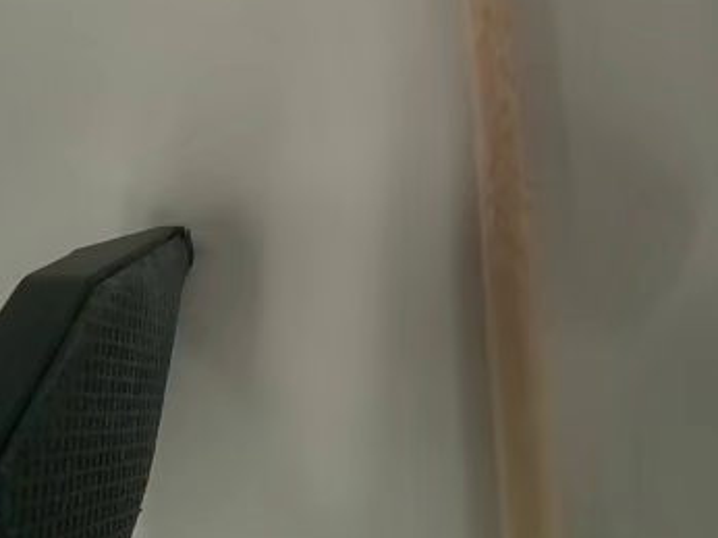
Q1. What is the depth value of pixel 301,252? Reply in plain English.
A1. Its depth is about 4.2 inches.

Q2. Say which is more distant from the camera: pixel 84,489 or pixel 380,208. Reply in plain English.
A2. It would be pixel 380,208.

Q3. Give me the range from the camera to pixel 5,399. Reply in plain English.
A3. Close to 2.5 inches.

Q4. Pixel 588,318 — depth? Reply in plain English.
A4. 4.2 inches from the camera.

